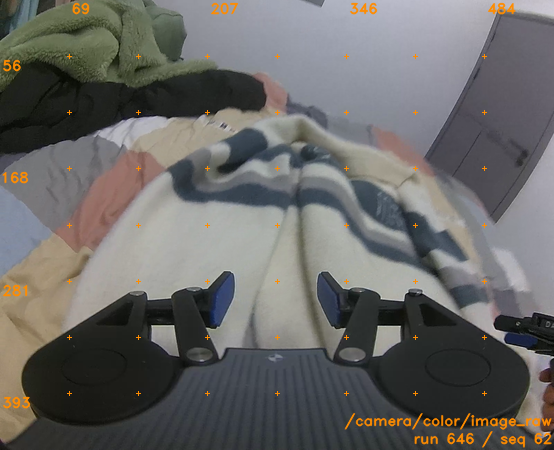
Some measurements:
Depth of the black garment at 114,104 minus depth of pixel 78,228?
Around 6.0 inches
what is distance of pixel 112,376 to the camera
Around 1.7 inches
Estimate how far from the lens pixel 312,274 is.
Around 9.6 inches
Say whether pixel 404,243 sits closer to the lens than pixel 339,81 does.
Yes
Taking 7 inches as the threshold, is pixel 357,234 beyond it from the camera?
Yes
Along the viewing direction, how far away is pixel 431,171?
Around 31.0 inches
